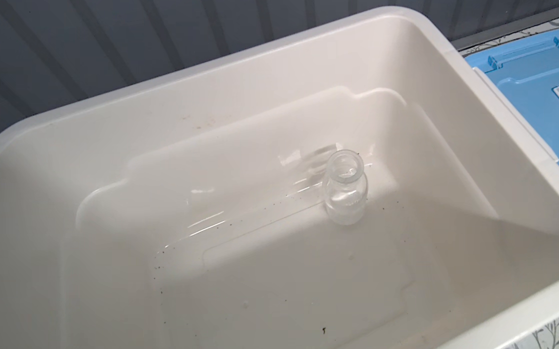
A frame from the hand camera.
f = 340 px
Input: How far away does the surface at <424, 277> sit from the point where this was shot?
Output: It's about 311 mm away.
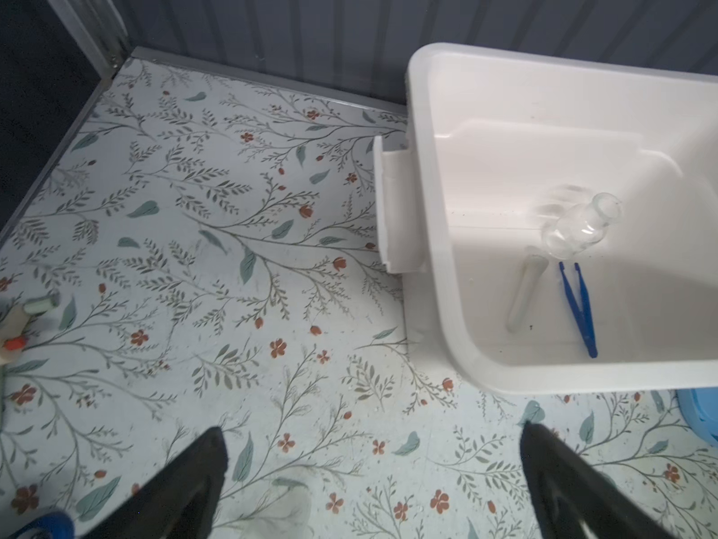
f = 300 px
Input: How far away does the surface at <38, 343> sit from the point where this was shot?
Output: It's about 289 mm away.
